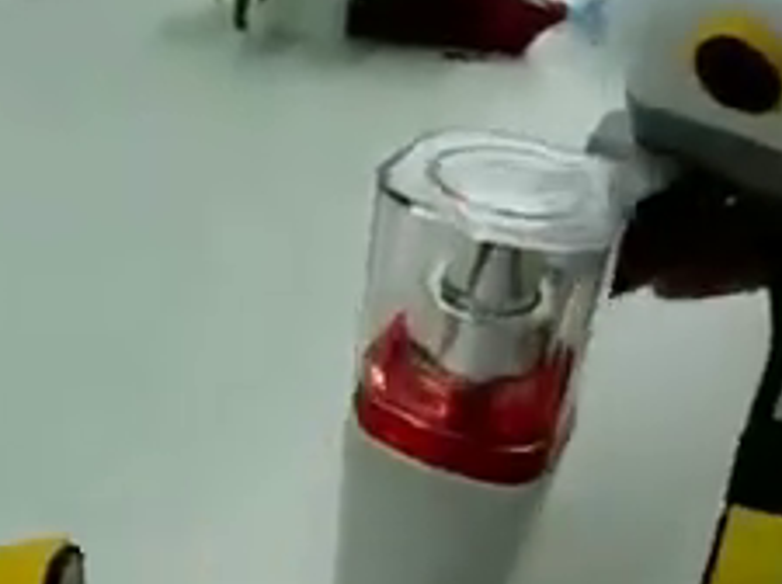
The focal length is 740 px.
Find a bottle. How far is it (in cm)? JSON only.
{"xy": [495, 234], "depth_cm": 10.3}
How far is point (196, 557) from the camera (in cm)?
22.5
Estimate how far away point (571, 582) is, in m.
0.24
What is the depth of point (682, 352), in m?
0.38
